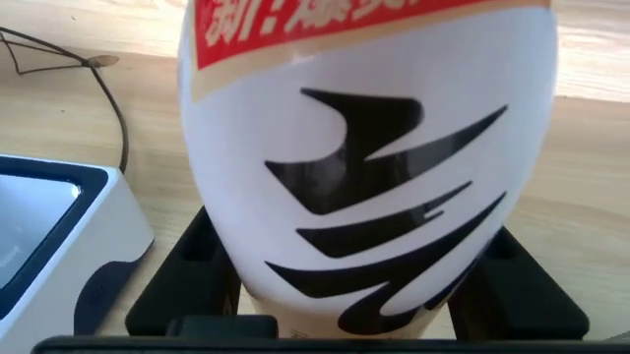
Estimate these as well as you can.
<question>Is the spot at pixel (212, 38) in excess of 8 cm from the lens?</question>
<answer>No</answer>
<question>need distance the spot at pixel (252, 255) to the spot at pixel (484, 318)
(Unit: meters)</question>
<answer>0.055 m</answer>
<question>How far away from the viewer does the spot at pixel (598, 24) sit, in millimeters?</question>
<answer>329 mm</answer>
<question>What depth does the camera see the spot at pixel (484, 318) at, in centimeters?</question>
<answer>7.3 cm</answer>
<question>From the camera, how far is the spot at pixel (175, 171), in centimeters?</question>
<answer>27.2 cm</answer>
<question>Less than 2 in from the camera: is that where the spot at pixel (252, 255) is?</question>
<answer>No</answer>
